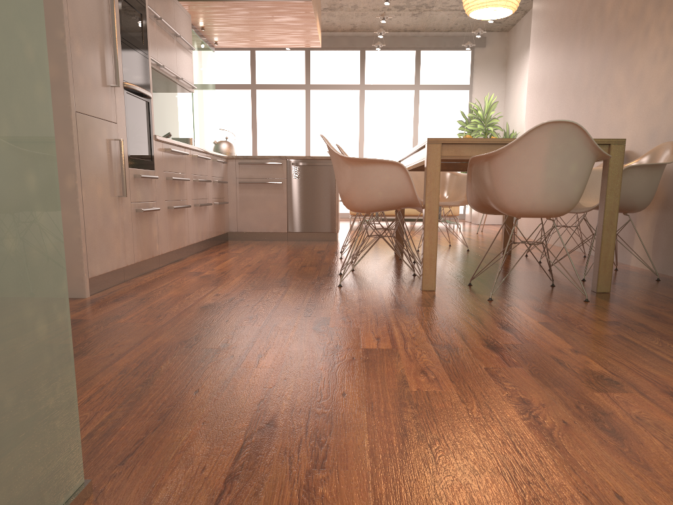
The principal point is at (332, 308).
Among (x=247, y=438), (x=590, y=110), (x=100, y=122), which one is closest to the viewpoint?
(x=247, y=438)

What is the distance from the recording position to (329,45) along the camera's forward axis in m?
10.7

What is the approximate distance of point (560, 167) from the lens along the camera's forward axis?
276 centimetres

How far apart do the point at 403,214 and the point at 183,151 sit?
1.92m

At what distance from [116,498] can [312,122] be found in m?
10.7

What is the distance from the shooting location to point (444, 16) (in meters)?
9.67

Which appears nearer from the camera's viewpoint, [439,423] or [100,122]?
[439,423]

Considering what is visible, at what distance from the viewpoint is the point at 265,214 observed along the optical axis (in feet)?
20.6

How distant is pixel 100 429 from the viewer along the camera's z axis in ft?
4.33

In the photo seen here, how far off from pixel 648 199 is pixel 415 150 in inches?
57.7

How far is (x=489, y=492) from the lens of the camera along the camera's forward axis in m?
1.06

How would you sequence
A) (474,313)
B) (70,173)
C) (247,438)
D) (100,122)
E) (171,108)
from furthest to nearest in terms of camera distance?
1. (171,108)
2. (100,122)
3. (70,173)
4. (474,313)
5. (247,438)

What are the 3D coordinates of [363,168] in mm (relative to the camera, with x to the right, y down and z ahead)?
(169, -770, 3173)

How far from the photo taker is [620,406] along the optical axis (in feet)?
4.87

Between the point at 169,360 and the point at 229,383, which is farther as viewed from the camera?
the point at 169,360

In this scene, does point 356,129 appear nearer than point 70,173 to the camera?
No

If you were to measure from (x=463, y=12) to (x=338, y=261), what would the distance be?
6.95m

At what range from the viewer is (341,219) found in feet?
36.2

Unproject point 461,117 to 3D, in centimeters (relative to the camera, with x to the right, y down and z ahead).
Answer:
(242, -359, 1088)

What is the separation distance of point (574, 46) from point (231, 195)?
3.70 meters

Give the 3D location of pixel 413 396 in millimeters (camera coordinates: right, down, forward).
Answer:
(217, 233, 1549)

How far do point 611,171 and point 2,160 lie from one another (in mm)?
3004

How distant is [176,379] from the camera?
168cm
